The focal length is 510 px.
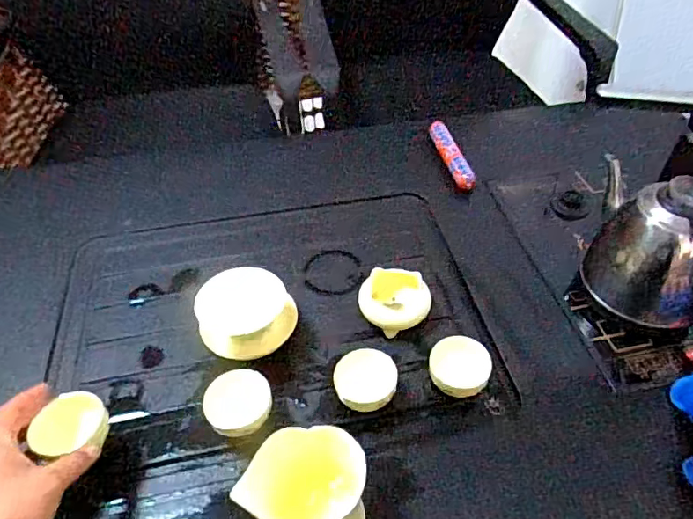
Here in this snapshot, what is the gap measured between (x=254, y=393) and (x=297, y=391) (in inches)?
2.17

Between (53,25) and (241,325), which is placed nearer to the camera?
(241,325)

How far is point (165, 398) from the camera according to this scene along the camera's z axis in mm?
529

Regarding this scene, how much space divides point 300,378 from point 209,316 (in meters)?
0.113

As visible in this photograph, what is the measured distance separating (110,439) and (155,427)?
0.038m

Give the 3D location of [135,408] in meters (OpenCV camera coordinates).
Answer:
(-0.207, 0.147, 0.520)

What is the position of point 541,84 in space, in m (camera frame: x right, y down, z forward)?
(0.553, -0.498, 1.424)

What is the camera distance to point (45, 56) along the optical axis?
1083 millimetres

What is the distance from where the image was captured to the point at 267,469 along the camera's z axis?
368 millimetres

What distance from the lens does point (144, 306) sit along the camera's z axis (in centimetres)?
61.4

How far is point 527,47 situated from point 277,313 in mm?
1306

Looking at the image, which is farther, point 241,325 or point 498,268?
point 498,268

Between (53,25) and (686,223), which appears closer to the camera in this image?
(686,223)

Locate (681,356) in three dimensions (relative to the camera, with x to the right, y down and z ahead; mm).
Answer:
(360, 105, 530)

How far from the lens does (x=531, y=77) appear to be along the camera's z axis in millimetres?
1469

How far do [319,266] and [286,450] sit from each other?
29.3 cm

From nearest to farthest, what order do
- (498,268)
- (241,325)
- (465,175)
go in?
(241,325) < (498,268) < (465,175)

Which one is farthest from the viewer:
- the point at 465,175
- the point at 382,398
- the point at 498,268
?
the point at 465,175

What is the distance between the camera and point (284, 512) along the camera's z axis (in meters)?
0.355

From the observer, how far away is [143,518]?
449 mm

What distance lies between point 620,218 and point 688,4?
0.765m

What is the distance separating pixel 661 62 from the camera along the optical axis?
3.522 ft

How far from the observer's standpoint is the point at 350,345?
0.564m
